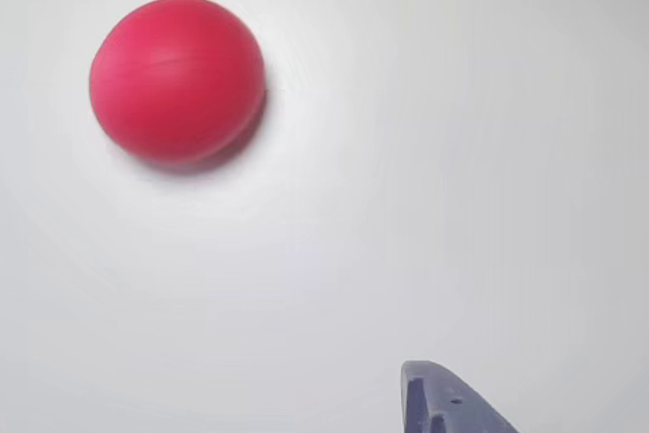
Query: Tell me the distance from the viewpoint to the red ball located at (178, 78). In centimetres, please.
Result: Roughly 22.4 cm
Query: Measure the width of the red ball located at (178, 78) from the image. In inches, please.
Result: Roughly 2.3 in
